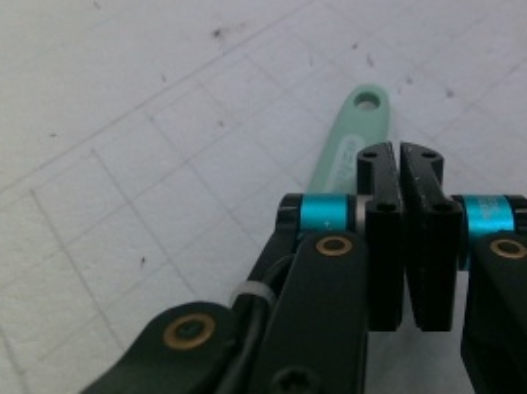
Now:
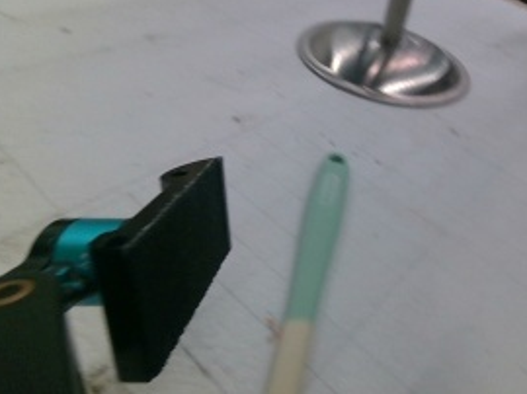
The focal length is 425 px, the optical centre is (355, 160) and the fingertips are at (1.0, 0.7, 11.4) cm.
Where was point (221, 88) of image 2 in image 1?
out of view
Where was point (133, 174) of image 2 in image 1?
[49, 152]
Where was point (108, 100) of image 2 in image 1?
[37, 24]
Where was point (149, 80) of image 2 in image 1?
out of view
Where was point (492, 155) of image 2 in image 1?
out of view
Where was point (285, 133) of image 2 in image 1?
[293, 51]
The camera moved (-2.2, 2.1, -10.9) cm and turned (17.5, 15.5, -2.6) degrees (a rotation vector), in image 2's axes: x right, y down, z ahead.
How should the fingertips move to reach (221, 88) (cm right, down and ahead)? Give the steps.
Same point in image 1: out of view, so can't triangulate
Depth: about 28.1 cm
Right of the camera = (x - centre x) * depth / focal length = (221 - 355) * 28.1 / 425 = -8.9 cm
Down from the camera = (y - centre y) * depth / focal length = (88 - 160) * 28.1 / 425 = -4.8 cm
From the fingertips = (right, down, depth) - fingertips = (-8.9, -4.8, 28.1) - (1.0, 0.7, 11.4) = (-9.9, -5.5, 16.7) cm
Between the fingers? no
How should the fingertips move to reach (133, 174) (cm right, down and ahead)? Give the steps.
Same point in image 1: (49, 152)
Lens distortion: small
With the camera's turn undone = (49, 152) rotated by (-17.5, -15.5, 2.6) degrees = (-199, 282)
Shift in x = -199 - 133 = -332 px
Pixels from centre = -199 - 355 = -554 px
Depth = (focal length * move right - pixels from centre * move ahead) / shift = (425 * (-2.2) - (-554) * (-10.9)) / (-332) = (-935 - 6038.6) / (-332) = -6973.6 / (-332) = 21.0 cm
Right of the camera = (x - centre x) * depth / focal length = (133 - 355) * 21.0 / 425 = -11.0 cm
Down from the camera = (y - centre y) * depth / focal length = (174 - 160) * 21.0 / 425 = 0.7 cm
From the fingertips = (right, down, depth) - fingertips = (-11.0, 0.7, 21.0) - (1.0, 0.7, 11.4) = (-12.0, 0.0, 9.6) cm
Between the fingers? no
